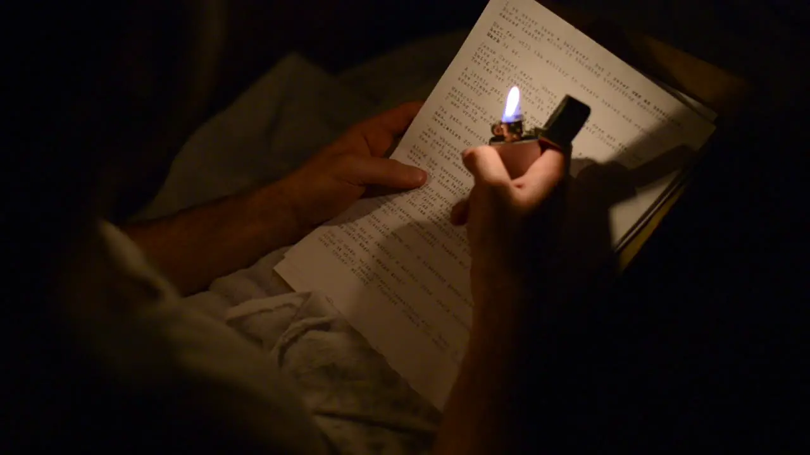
Q: What's the camera depth reading for the metal lighter case, in cm? Leave out the unit.
A: 50.6
Q: please estimate depth for the point at (x=542, y=220)
(in cm) Leave out the unit.
A: 48.9
Q: Say the depth of the point at (x=100, y=90). (in cm) Leave out the unit.
A: 31.7
Q: the depth at the point at (x=795, y=362), in cm? Leave out the unit.
A: 64.9
Q: What's the range from the camera to the point at (x=579, y=299), in cm? Leave out the unit.
A: 54.2
Q: Between the metal lighter case at (x=536, y=137) and the point at (x=579, y=299), what's the distance, in cm? Leave out the unit.
A: 11.6
